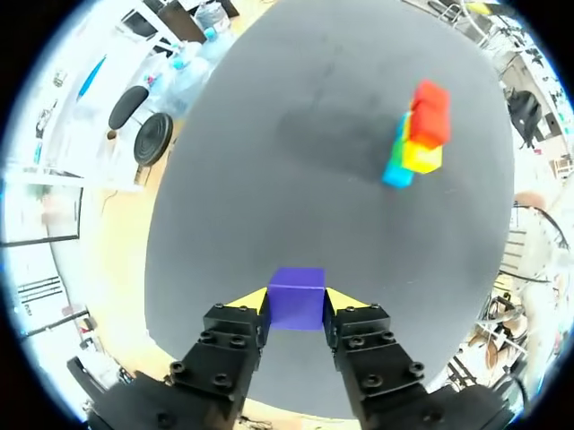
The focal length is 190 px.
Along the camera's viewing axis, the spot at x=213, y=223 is 10.2 in out.
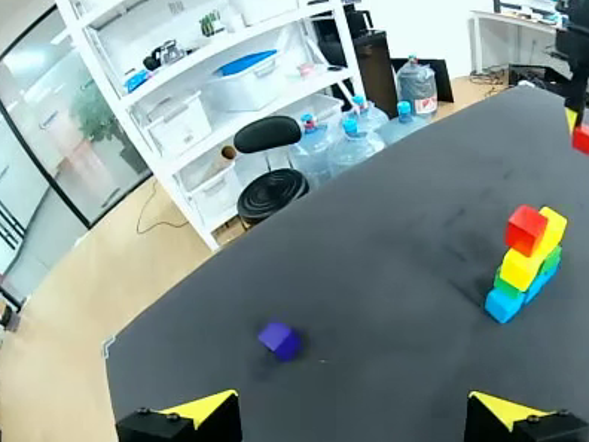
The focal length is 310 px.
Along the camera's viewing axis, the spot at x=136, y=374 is 15.4 in out.
